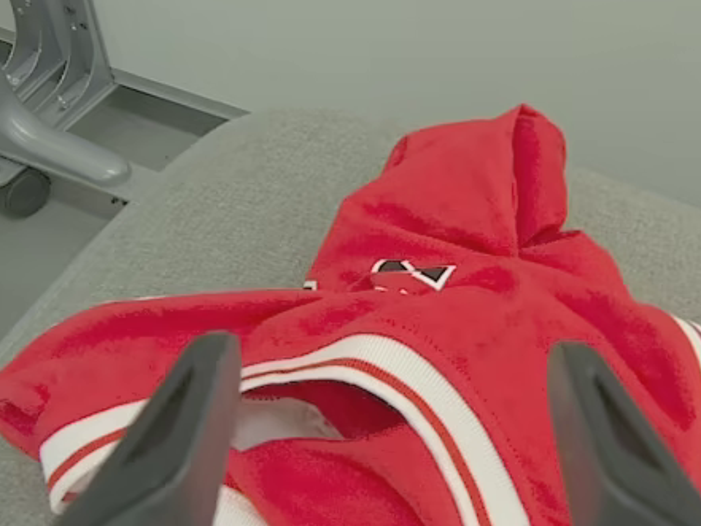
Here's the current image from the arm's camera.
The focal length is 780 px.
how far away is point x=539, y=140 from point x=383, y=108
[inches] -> 18.5
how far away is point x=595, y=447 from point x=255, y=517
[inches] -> 6.3
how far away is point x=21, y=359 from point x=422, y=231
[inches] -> 5.7
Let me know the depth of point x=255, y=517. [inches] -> 8.7
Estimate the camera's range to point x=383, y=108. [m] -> 0.749
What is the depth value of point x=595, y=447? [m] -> 0.081
